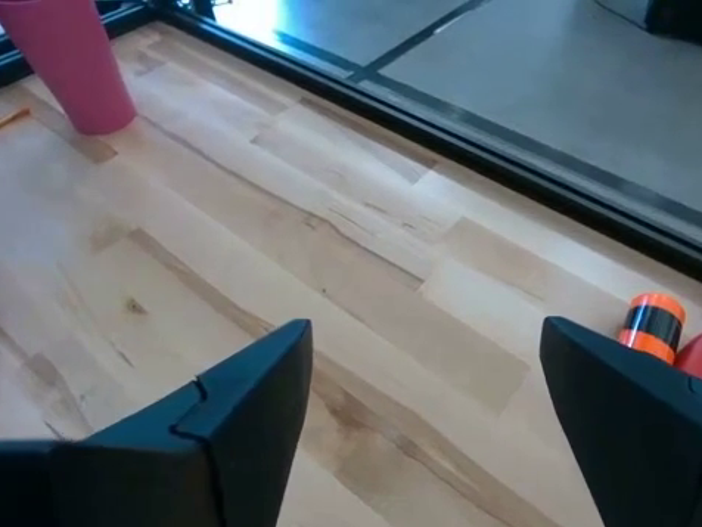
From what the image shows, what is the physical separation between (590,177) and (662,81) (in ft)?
2.469

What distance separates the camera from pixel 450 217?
395 mm

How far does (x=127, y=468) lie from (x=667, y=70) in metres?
2.526

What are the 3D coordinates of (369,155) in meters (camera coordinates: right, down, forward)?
(0.018, -0.101, 0.449)

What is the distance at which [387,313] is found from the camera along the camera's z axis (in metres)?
0.343

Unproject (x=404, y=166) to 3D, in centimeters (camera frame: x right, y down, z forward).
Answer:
(5.0, -8.9, 43.7)

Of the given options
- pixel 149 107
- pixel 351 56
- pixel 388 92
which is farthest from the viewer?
pixel 351 56

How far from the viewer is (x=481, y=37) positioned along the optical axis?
2209mm

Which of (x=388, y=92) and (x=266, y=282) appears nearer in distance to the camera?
(x=266, y=282)

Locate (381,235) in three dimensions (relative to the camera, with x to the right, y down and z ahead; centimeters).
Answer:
(2.5, -2.3, 38.9)

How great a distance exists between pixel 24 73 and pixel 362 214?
0.442 metres

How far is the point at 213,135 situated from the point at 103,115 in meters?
0.104

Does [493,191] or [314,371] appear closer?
[314,371]

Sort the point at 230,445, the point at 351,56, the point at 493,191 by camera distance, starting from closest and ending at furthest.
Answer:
1. the point at 230,445
2. the point at 493,191
3. the point at 351,56

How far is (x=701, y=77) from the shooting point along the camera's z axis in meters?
1.913

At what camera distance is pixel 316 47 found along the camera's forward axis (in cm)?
222.6

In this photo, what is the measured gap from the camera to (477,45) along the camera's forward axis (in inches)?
85.23

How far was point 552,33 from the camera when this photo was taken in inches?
86.80

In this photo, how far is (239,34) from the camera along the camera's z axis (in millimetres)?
573

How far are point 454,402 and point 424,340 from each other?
4.8 cm

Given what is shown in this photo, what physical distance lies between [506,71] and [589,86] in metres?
0.351

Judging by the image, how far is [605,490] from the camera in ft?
0.260

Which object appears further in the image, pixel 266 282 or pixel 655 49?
pixel 655 49
